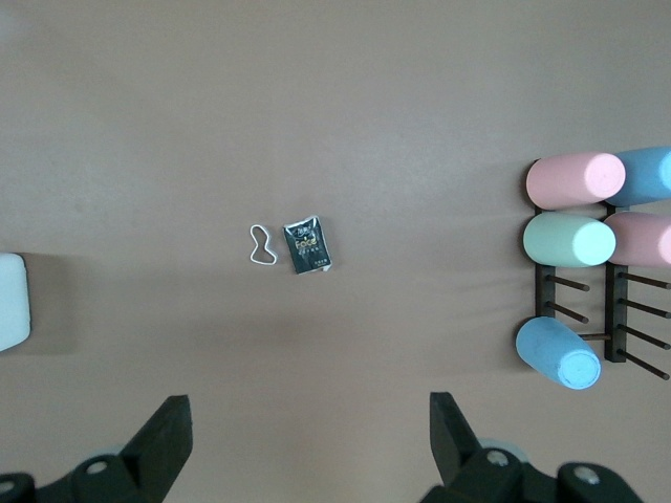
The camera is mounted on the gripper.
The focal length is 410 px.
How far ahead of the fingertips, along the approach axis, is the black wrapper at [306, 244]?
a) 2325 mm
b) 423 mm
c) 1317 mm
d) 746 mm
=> b
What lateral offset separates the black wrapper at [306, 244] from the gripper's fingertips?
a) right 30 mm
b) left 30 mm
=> b
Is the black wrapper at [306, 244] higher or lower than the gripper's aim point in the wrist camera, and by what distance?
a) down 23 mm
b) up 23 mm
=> b
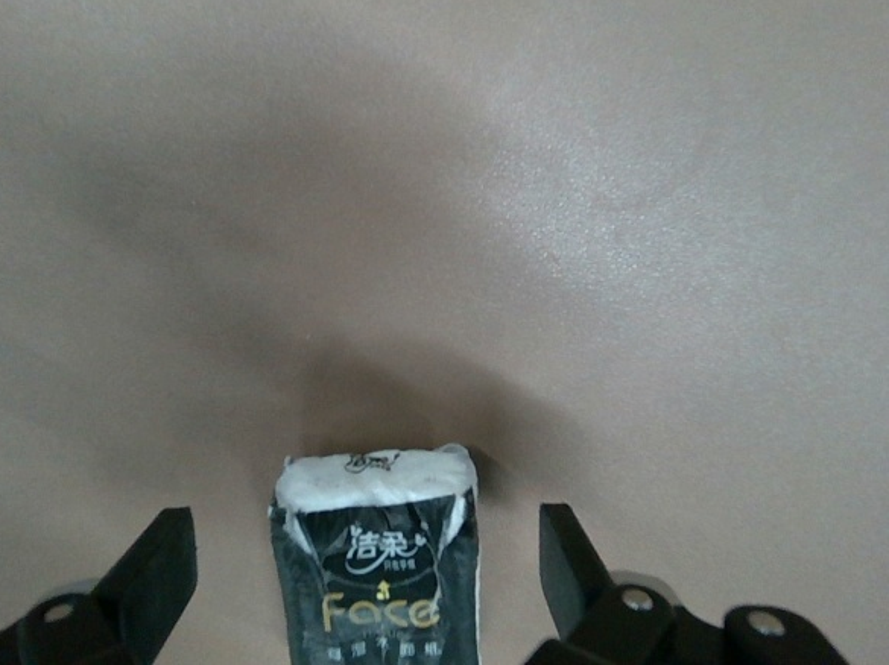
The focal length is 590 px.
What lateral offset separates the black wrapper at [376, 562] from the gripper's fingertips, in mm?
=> right 3 mm
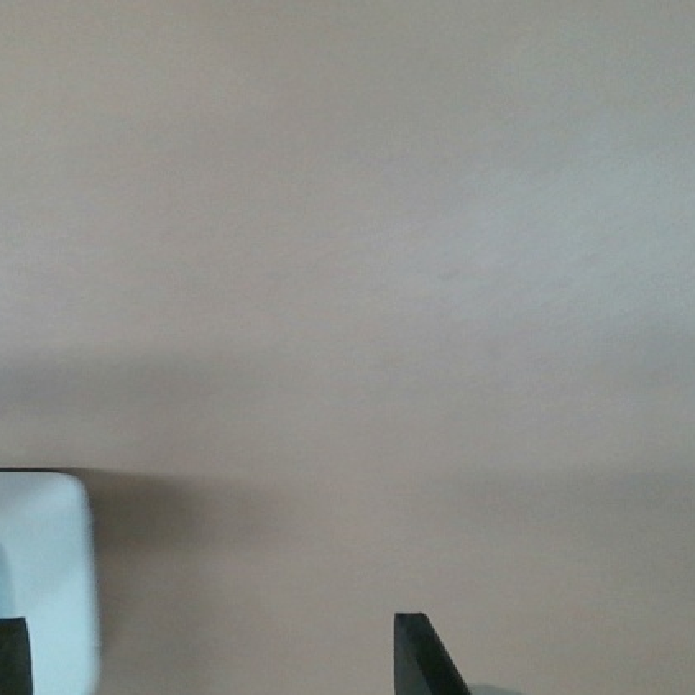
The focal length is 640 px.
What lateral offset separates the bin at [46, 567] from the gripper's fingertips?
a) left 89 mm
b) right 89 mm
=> a
